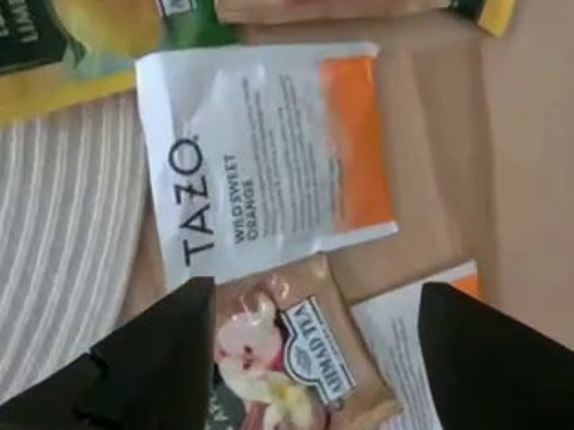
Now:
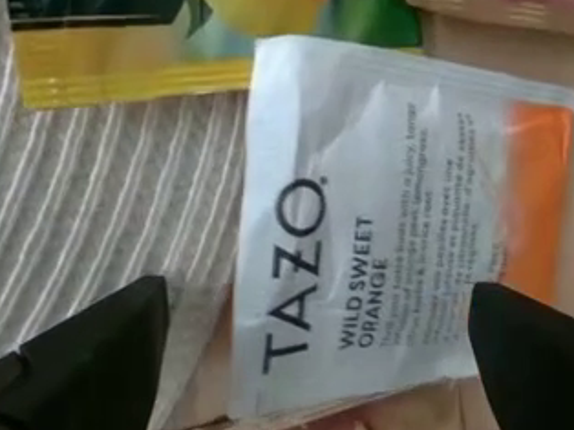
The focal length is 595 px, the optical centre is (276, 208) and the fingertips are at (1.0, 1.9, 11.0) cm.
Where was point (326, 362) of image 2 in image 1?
[229, 252]
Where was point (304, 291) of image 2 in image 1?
[201, 209]
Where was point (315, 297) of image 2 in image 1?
[210, 211]
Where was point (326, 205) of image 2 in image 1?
[201, 152]
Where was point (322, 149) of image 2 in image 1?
[191, 118]
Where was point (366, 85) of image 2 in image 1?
[211, 72]
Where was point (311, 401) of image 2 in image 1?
[225, 280]
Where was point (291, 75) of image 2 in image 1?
[160, 77]
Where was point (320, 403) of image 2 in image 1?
[232, 281]
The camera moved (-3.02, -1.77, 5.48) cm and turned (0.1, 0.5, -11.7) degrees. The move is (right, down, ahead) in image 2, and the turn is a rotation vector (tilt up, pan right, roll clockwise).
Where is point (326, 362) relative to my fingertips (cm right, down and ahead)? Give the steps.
Same point in image 1: (229, 252)
Lens distortion: small
Without the rotation = (229, 252) rotated by (-0.1, -0.5, 11.7) degrees = (216, 242)
Shift in y = 242 - 362 = -120 px
Pixels from centre = 242 - 208 = 34 px
Depth = (focal length * move down - pixels from centre * move ahead) / shift = (595 * (-1.77) - 34 * 5.48) / (-120) = (-1053.15 - 186.32) / (-120) = -1239.47 / (-120) = 10.3 cm
Right of the camera = (x - centre x) * depth / focal length = (326 - 276) * 10.3 / 595 = 0.9 cm
Down from the camera = (y - centre y) * depth / focal length = (362 - 208) * 10.3 / 595 = 2.7 cm
From the fingertips = (right, down, depth) - fingertips = (0.9, 2.7, 10.3) - (1.0, 1.9, 11.0) = (-0.1, 0.8, -0.7) cm
Between the fingers? yes
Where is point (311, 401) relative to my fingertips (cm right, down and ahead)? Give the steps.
Same point in image 1: (225, 280)
Lens distortion: small
Without the rotation = (225, 280) rotated by (-0.1, -0.5, 11.7) degrees = (206, 269)
Shift in y = 269 - 401 = -132 px
Pixels from centre = 269 - 208 = 61 px
Depth = (focal length * move down - pixels from centre * move ahead) / shift = (595 * (-1.77) - 61 * 5.48) / (-132) = (-1053.15 - 334.28) / (-132) = -1387.43 / (-132) = 10.5 cm
Right of the camera = (x - centre x) * depth / focal length = (311 - 276) * 10.5 / 595 = 0.6 cm
Down from the camera = (y - centre y) * depth / focal length = (401 - 208) * 10.5 / 595 = 3.4 cm
From the fingertips = (right, down, depth) - fingertips = (0.6, 3.4, 10.5) - (1.0, 1.9, 11.0) = (-0.4, 1.5, -0.5) cm
Between the fingers? maybe
